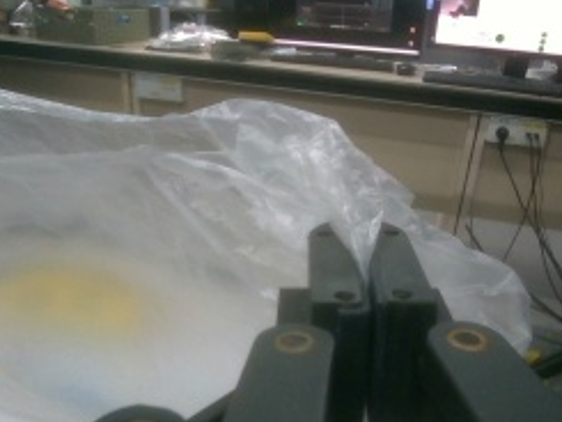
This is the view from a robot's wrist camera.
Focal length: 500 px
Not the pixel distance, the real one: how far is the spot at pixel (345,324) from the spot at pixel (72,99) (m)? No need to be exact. approximately 2.0 meters
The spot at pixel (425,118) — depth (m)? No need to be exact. approximately 1.6 meters
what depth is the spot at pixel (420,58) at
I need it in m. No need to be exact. approximately 1.9 meters
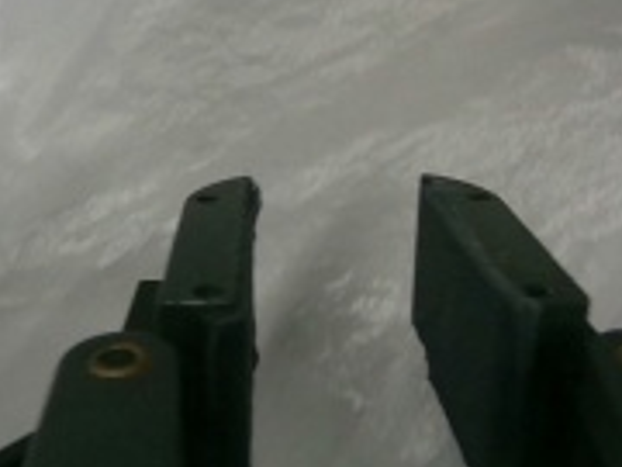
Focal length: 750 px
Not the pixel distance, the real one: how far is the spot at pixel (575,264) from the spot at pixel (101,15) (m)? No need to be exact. approximately 0.1 meters
